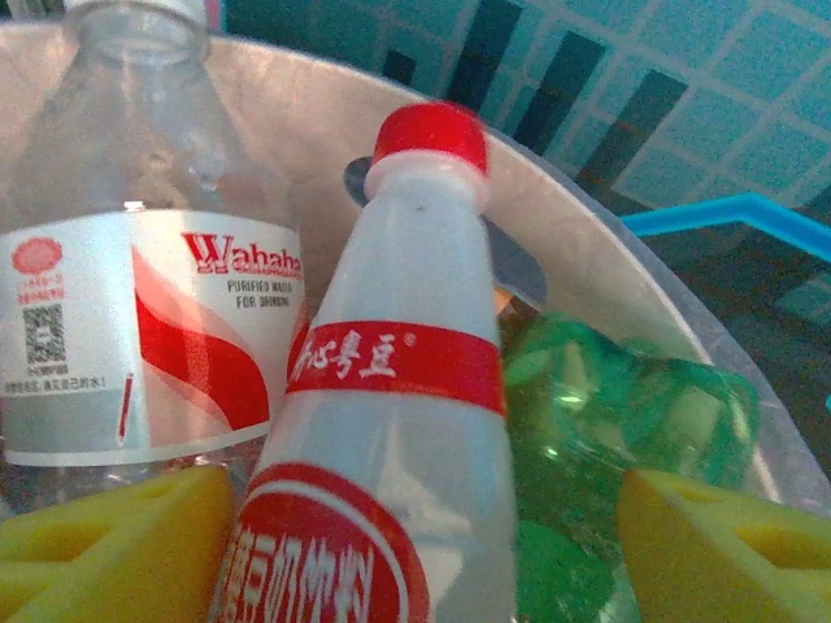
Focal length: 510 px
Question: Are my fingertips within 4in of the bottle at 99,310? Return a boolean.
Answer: True

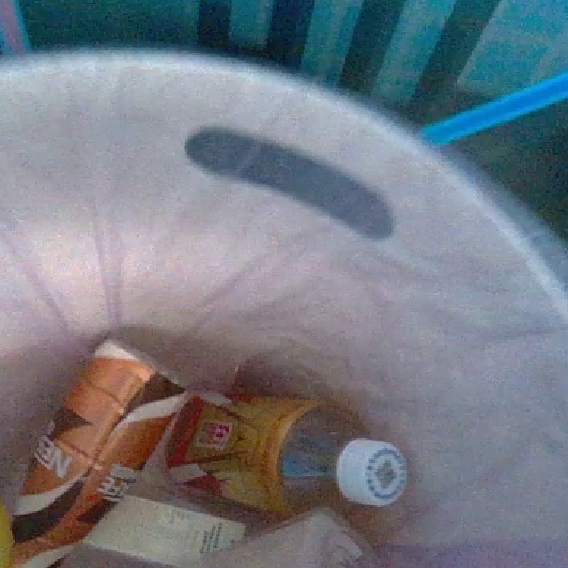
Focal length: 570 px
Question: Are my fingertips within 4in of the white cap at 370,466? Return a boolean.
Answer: False

